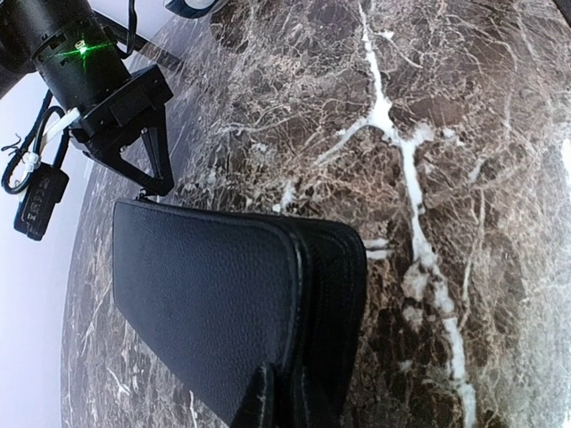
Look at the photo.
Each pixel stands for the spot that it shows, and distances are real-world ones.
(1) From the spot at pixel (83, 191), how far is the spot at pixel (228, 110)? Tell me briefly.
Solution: Around 0.501 meters.
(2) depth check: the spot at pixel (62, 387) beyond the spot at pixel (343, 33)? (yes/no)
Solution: Yes.
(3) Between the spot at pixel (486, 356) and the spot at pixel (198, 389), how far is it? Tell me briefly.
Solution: About 0.121 meters apart.
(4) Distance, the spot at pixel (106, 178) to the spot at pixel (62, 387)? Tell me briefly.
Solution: That's roughly 0.416 meters.
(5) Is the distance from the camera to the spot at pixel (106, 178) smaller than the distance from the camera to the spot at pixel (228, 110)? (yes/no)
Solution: No.
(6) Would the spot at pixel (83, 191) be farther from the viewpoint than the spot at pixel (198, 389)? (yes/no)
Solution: Yes.
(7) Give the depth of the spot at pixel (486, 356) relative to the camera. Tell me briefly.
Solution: Somewhere near 0.085 meters.
